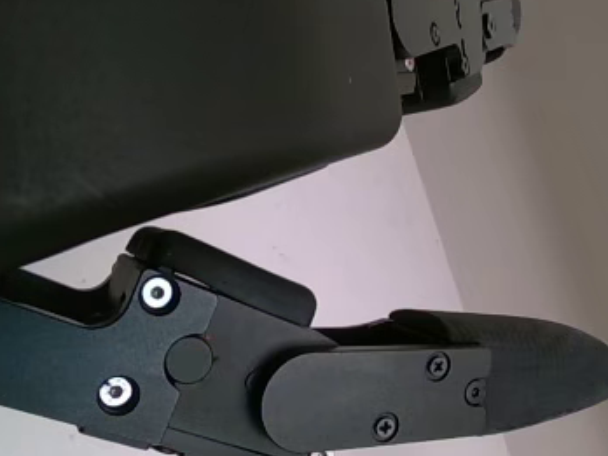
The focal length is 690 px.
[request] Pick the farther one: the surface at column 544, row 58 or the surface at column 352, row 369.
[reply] The surface at column 544, row 58
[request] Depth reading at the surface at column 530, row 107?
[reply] 45.9 cm
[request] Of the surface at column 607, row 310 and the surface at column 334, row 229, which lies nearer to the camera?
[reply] The surface at column 334, row 229
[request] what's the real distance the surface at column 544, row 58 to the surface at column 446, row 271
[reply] 15.9 cm
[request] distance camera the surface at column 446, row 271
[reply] 49.5 cm
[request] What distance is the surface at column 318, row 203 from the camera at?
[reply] 37.3 cm
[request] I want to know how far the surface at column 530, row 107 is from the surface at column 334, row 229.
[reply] 17.7 cm
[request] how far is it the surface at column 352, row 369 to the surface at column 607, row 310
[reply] 42.5 cm
